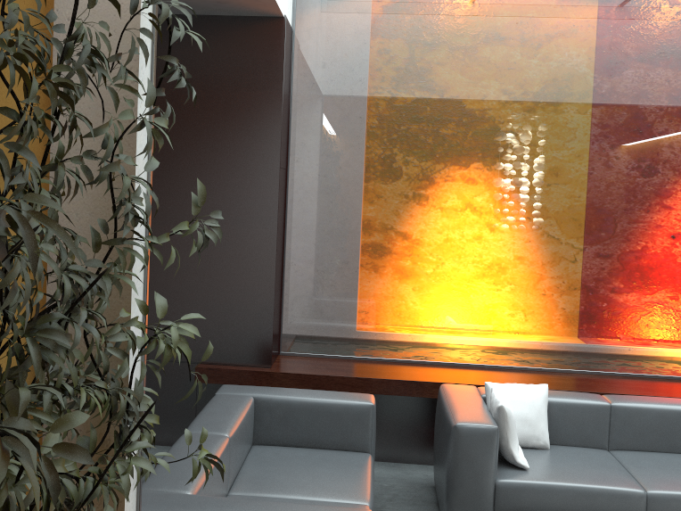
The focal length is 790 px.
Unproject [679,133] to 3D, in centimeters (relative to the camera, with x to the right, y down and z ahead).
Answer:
(240, -87, 570)

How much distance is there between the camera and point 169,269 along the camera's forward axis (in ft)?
17.9

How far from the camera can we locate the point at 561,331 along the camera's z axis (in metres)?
5.83

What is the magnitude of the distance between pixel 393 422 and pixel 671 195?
2.55 meters

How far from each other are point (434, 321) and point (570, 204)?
1.29 m

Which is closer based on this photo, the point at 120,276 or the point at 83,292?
the point at 83,292

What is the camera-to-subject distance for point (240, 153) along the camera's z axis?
5369mm

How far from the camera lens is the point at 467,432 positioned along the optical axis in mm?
4124

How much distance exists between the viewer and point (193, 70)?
534 cm

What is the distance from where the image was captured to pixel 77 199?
2.21m

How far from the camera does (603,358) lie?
230 inches

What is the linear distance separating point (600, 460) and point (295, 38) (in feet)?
11.5

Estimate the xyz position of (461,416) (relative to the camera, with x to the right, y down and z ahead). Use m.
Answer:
(0.64, 0.85, 4.26)

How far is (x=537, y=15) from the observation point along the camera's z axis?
5.69 metres

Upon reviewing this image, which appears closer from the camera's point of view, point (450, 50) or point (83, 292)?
point (83, 292)

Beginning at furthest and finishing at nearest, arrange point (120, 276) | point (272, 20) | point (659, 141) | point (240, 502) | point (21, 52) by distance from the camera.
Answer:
1. point (659, 141)
2. point (272, 20)
3. point (240, 502)
4. point (120, 276)
5. point (21, 52)

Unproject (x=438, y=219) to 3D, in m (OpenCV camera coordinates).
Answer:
(0.71, -0.26, 5.82)

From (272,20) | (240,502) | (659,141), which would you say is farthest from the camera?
(659,141)

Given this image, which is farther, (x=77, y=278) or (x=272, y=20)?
(x=272, y=20)

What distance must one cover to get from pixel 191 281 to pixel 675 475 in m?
3.19

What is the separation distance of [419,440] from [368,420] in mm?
1128

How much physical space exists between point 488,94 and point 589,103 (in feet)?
2.36

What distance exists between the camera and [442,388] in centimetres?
494
